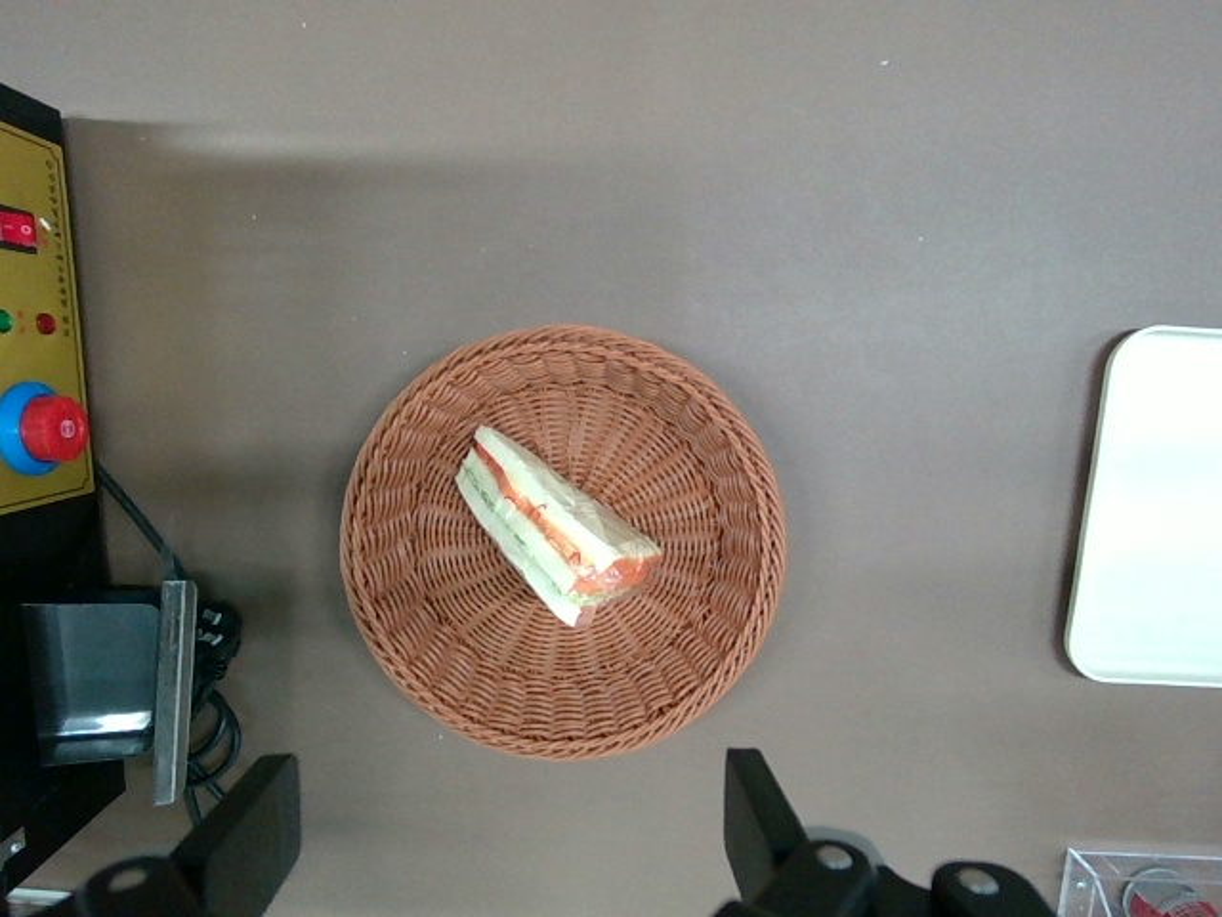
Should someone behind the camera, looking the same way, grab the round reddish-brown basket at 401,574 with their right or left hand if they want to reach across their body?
right
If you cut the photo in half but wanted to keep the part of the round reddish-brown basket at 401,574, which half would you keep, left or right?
left
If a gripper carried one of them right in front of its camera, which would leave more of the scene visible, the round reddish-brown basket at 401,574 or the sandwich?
the sandwich
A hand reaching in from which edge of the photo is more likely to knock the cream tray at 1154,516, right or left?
right
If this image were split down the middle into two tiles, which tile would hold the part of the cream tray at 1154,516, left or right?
right
